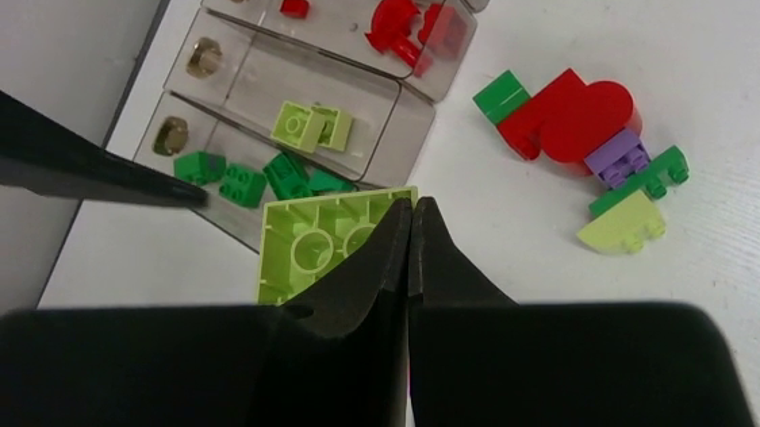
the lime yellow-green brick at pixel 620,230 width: 0.043m
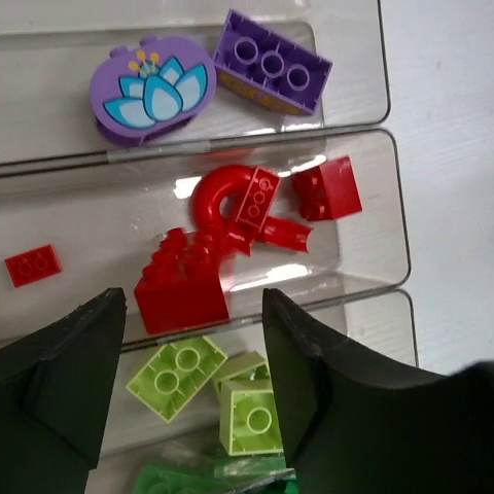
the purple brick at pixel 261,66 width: 0.036m
